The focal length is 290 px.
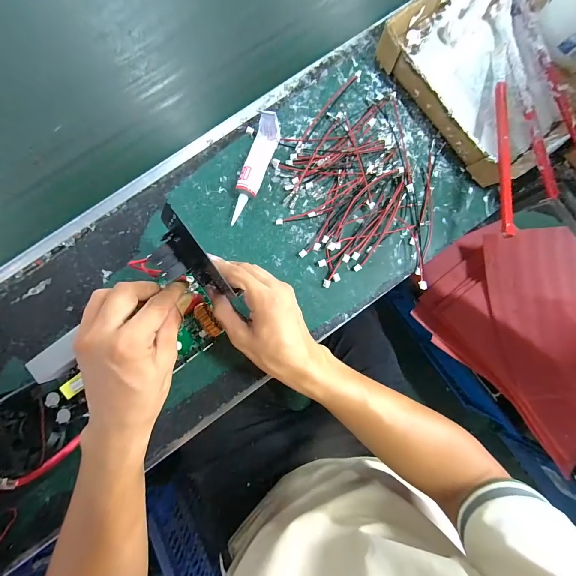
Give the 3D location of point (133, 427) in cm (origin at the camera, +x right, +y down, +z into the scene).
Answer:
(-12.3, 11.0, 22.9)

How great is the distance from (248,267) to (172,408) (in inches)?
7.50

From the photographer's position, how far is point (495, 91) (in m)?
0.359

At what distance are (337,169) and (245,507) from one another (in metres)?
0.488

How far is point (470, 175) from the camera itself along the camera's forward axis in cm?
36.0

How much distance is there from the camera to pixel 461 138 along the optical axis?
0.342 metres

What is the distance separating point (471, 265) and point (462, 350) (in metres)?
0.243

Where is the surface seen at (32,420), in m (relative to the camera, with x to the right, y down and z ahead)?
(-0.262, 0.136, 0.296)

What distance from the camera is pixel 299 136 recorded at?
35.8 centimetres

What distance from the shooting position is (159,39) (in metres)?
0.830

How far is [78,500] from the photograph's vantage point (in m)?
0.236

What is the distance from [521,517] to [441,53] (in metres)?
0.530

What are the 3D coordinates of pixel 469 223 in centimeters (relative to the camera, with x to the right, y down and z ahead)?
(22.7, -8.0, 35.9)

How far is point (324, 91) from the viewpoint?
1.187 ft

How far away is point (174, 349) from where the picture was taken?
0.257 meters

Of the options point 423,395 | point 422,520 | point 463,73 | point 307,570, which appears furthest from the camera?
point 423,395

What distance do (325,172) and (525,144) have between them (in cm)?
25.4

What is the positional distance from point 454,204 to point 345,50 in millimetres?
243

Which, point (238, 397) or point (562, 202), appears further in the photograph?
point (562, 202)

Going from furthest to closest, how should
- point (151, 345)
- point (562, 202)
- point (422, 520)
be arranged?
point (562, 202) > point (422, 520) > point (151, 345)

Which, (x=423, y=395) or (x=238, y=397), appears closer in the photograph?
(x=238, y=397)

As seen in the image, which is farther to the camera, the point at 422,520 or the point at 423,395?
the point at 423,395

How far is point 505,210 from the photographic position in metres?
0.301
